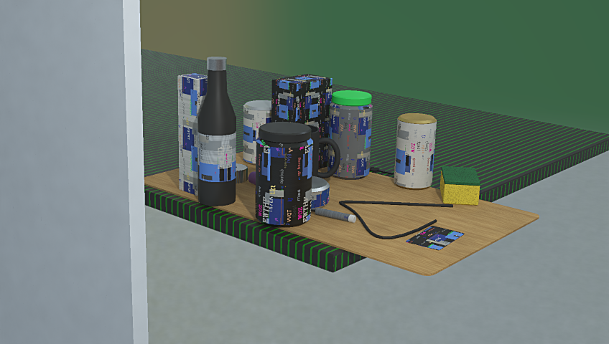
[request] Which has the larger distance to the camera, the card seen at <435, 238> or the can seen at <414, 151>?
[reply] The can.
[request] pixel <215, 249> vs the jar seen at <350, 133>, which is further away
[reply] Pixel <215, 249>.
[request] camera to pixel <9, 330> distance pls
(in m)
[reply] 1.10 metres.
